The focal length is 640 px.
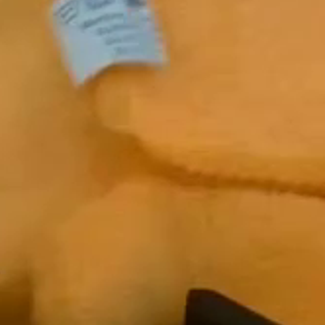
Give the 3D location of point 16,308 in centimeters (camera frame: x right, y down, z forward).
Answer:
(-2.4, 2.4, 10.2)

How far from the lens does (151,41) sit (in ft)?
0.446

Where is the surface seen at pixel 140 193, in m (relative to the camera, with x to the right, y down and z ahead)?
(-0.004, 0.006, 0.117)

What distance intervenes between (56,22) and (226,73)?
0.038 meters

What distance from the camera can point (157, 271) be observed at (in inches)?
4.21

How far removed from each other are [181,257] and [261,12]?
0.196 ft

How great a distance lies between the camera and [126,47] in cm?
13.3

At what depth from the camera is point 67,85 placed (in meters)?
0.132

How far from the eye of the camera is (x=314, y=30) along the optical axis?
143mm

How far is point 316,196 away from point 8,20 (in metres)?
0.073

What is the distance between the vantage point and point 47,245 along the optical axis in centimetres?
10.8

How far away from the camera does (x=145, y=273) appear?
10.5 cm

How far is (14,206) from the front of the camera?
11.2cm
